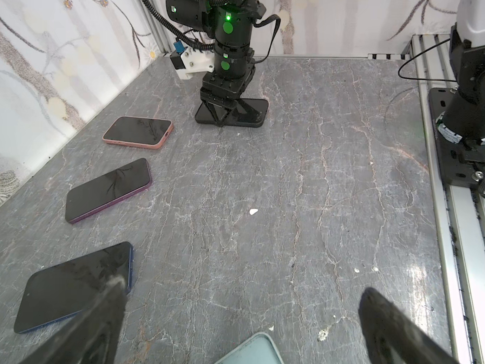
Along the direction of approach, how far does the purple-edged phone seen at <115, 186> lie ahead of the tips? The purple-edged phone seen at <115, 186>: 11.6 inches.
Quick one: lateral offset from the jaws to the purple-edged phone seen at <115, 186>? About 8.6 inches to the left, I think.
